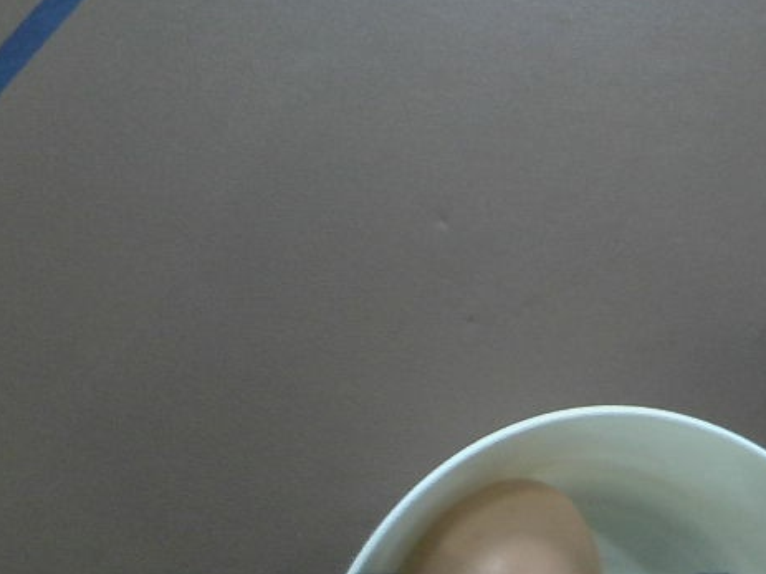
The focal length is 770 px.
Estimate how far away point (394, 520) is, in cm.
14.9
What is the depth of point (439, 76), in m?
0.238
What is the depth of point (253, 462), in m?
0.192
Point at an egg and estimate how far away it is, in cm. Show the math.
Pixel: (517, 535)
Endpoints: (426, 534), (591, 534)
Apparent size = 591 - 426 = 165 px
Actual size ≈ 3.5 cm
Depth = focal length × actual size / apparent size = 770 × 3.5 / 165 = 16.3 cm
